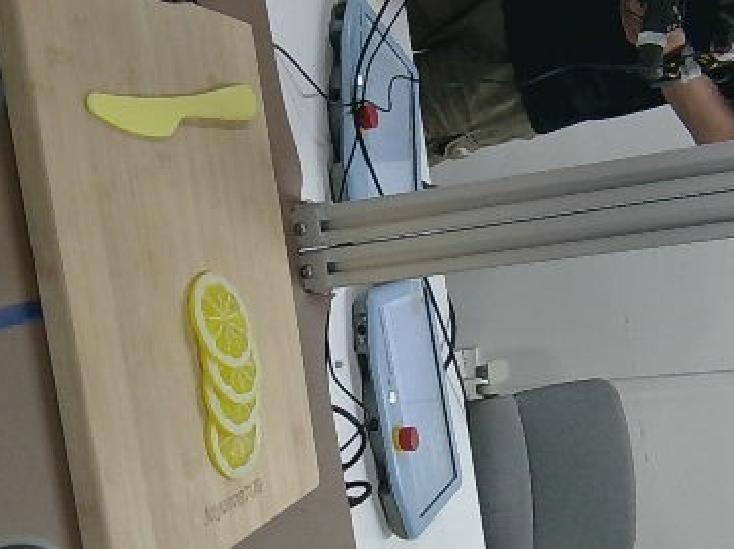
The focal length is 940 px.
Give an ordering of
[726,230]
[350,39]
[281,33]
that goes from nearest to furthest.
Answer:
[726,230] < [281,33] < [350,39]

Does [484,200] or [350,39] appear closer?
[484,200]

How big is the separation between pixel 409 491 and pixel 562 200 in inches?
21.38

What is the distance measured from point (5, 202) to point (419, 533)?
77.3 cm

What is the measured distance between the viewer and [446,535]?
4.194ft

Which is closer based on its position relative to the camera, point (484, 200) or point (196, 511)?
point (196, 511)

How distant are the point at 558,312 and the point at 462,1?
3.979 ft

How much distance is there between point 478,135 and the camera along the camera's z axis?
1.71m

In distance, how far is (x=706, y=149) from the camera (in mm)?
604

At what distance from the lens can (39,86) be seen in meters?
0.45

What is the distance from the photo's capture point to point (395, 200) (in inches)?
26.71

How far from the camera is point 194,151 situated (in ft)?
1.87

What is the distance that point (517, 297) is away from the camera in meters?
2.65

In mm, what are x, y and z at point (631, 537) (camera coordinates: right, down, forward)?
(616, 614, 2147)

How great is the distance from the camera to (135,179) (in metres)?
0.51

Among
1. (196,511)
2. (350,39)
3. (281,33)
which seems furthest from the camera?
(350,39)

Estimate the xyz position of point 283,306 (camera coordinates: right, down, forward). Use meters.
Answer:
(-0.058, 0.022, 0.651)

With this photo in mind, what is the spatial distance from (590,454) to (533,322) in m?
0.55

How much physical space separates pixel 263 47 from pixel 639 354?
2.05m

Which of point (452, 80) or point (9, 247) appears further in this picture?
point (452, 80)

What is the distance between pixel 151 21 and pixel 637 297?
2164 millimetres

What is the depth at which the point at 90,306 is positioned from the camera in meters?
0.46

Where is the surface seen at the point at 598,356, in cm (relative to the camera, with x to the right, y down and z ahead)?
(64.3, 22.9, 258.8)
